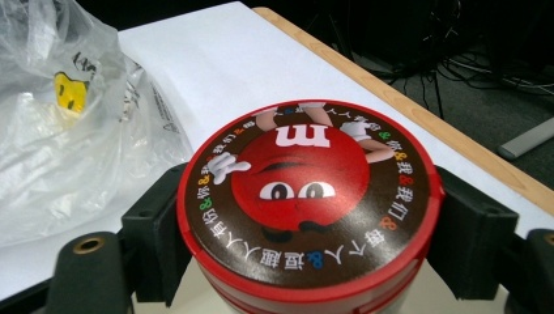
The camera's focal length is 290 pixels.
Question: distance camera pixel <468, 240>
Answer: 6.2 cm

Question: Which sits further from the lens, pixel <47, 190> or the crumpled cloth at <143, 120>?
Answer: I can't answer that: there isn't a crumpled cloth in the photo.

